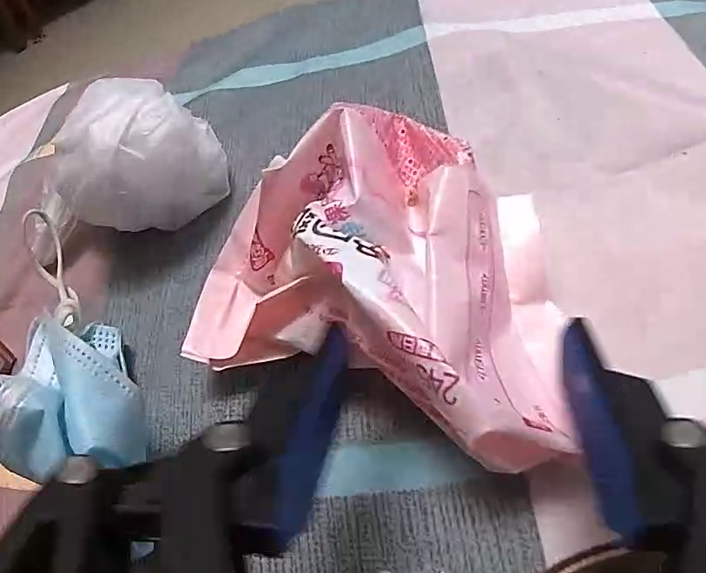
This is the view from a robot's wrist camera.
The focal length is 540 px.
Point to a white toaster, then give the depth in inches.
Not in view.

The surface at (267,248) is how far from the camera, in inches?
6 inches.

Point to the pink plastic bag, then give the depth in inches.
(398,278), 5 inches

Depth to the surface at (21,123), please. [inches]
14 inches.

